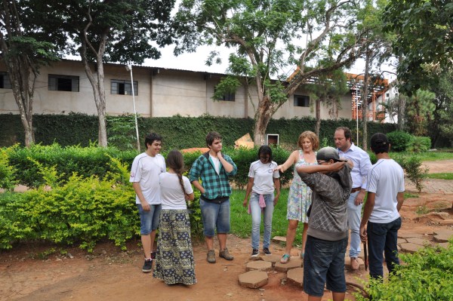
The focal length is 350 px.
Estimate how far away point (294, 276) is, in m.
4.11
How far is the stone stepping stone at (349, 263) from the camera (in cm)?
457.0
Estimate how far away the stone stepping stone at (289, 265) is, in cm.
446.1
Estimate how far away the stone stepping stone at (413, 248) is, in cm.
529.7
